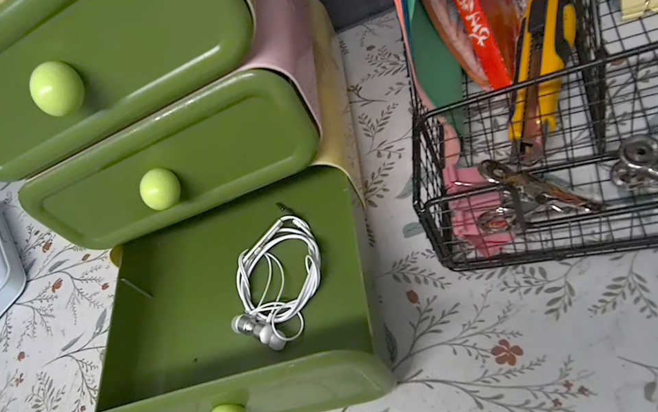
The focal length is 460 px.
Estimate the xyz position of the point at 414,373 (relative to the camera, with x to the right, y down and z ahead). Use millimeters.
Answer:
(50, 94, 272)

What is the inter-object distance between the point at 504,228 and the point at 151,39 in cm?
20.8

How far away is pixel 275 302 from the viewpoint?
31.9cm

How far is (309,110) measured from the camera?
26.3 centimetres

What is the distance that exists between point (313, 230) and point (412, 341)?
0.11 meters

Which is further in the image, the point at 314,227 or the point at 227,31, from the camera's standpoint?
the point at 314,227

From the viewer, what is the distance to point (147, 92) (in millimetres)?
234

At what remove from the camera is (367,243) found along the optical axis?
0.30m

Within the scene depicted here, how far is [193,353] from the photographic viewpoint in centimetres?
33.6

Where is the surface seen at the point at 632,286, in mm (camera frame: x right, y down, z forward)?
(159, 41, 253)

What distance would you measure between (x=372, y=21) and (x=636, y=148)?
0.29 metres

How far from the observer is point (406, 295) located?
0.30m

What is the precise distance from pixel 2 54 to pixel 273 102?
5.05 inches

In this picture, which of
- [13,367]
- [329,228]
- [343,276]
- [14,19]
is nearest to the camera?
[14,19]

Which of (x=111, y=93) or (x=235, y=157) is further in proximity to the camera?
(x=235, y=157)

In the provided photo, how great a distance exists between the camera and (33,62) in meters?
0.22

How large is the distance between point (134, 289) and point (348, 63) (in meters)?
0.28

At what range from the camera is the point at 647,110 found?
1.012 ft

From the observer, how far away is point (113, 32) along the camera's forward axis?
21.1 cm

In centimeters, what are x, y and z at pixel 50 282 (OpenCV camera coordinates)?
(-30.8, 7.9, 48.5)

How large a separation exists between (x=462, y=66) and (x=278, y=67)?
0.543 feet

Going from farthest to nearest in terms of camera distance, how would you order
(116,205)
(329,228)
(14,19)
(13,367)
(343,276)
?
(13,367) > (329,228) > (343,276) > (116,205) > (14,19)

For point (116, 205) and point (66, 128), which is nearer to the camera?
point (66, 128)
